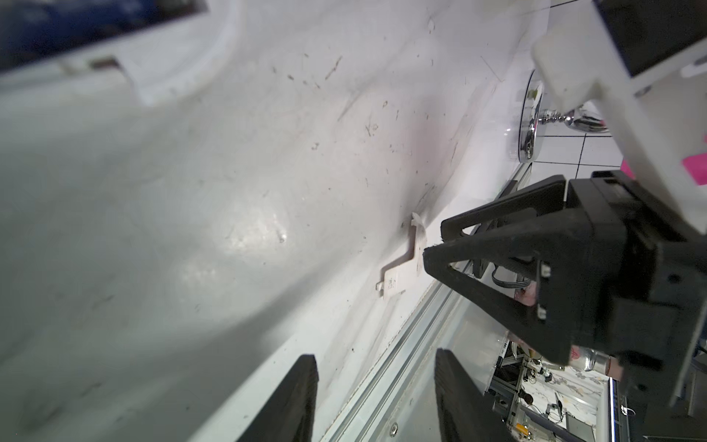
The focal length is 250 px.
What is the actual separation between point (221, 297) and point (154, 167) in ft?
0.138

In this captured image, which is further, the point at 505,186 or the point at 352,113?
the point at 505,186

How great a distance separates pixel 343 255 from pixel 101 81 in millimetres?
98

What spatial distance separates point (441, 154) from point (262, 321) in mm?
167

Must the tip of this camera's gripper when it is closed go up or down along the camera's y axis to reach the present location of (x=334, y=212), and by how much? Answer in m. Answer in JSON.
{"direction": "up", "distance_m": 0.054}

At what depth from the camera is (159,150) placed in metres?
0.061

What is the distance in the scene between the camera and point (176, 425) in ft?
0.259

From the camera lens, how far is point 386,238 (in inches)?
6.22

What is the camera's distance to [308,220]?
0.342ft

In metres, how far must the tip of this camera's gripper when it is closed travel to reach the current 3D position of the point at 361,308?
0.057

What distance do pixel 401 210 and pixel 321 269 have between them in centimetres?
7.2

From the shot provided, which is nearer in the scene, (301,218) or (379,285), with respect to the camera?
(301,218)

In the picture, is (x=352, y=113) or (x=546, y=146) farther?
(x=546, y=146)

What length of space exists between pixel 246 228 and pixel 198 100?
0.037 metres

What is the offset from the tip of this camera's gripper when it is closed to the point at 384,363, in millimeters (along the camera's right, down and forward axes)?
(17, 53, 98)

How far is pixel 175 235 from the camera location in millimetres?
68

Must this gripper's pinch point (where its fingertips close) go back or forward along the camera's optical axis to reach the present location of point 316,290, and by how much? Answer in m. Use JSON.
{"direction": "forward", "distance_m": 0.022}

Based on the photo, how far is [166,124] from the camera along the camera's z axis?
2.40 inches

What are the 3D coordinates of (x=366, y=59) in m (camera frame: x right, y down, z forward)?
(0.002, -0.068, 0.110)

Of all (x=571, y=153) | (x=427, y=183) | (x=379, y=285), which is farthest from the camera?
(x=571, y=153)

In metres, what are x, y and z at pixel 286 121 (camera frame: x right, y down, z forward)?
(-0.027, -0.033, 0.086)

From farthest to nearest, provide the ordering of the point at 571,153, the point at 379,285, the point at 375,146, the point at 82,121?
the point at 571,153, the point at 379,285, the point at 375,146, the point at 82,121

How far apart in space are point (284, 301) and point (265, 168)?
5.2cm

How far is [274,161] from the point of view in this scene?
8.6 cm

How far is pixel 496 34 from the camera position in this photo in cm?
24.1

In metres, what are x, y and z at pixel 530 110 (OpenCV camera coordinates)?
(0.278, -0.173, 0.411)

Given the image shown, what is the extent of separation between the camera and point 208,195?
7.2 cm
